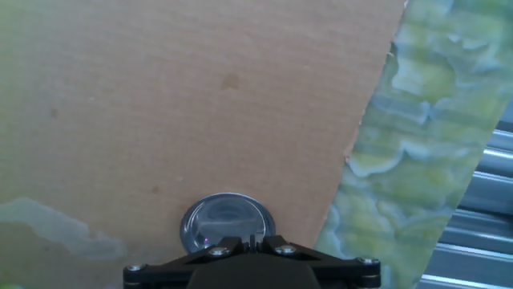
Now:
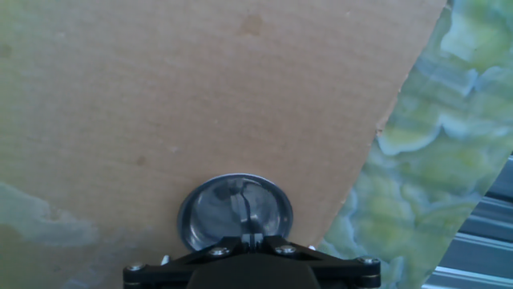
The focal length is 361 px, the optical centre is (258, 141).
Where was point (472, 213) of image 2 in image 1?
[449, 225]
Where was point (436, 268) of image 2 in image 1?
[422, 276]
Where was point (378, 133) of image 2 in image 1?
[347, 159]
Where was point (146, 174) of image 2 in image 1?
[159, 199]
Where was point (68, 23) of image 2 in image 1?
[95, 90]
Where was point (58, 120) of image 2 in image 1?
[91, 160]
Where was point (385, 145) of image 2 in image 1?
[357, 168]
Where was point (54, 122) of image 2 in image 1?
[88, 162]
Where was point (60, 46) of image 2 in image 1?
[90, 107]
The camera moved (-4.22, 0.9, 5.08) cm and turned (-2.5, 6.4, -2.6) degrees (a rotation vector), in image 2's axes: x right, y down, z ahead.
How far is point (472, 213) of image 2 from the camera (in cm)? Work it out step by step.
Same point in image 1: (449, 225)
Lens distortion: small
With the camera's turn undone = (449, 225) rotated by (2.5, -6.4, 2.6) degrees = (395, 212)
Disparity in x = 395 - 472 = -77 px
Pixels from centre = 395 - 258 = 137 px
Depth = (focal length × move right - pixels from centre × move ahead) / disparity = (361 × (-4.22) - 137 × 5.08) / (-77) = (-1523.42 - 695.96) / (-77) = -2219.38 / (-77) = 28.8 cm
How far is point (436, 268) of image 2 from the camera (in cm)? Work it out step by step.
Same point in image 1: (422, 276)
Lens distortion: small
With the camera's turn undone = (422, 276) rotated by (2.5, -6.4, 2.6) degrees = (368, 259)
Disparity in x = 368 - 436 = -68 px
Pixels from centre = 368 - 258 = 110 px
Depth = (focal length × move right - pixels from centre × move ahead) / disparity = (361 × (-4.22) - 110 × 5.08) / (-68) = (-1523.42 - 558.8) / (-68) = -2082.22 / (-68) = 30.6 cm
